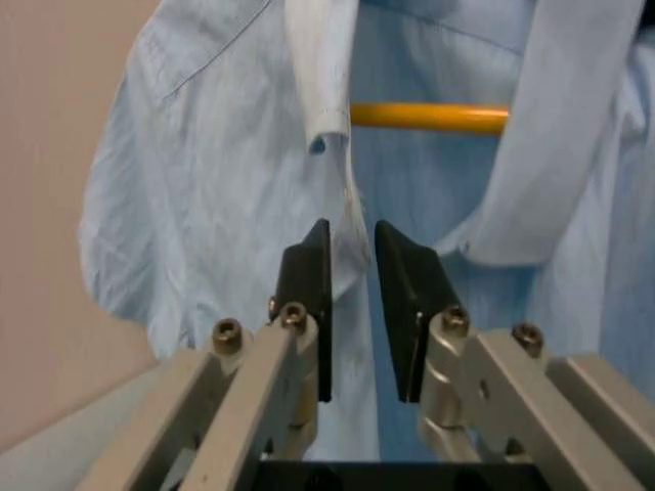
**Which is the more faraway one, the point at (59, 75) or the point at (104, 405)?**
the point at (104, 405)

**Estimate how far the point at (59, 75) lies from the point at (42, 276) in the physical scene.**
227 mm

**Can you tell how far the point at (50, 141) is from the camera?**
483 mm

**Depth estimate for the point at (45, 279), please.**
508 mm

**The point at (101, 331) vs the point at (87, 47): how much deeper into the scene is the first?**
78 mm

**distance from camera to the point at (42, 276)?**
506 mm

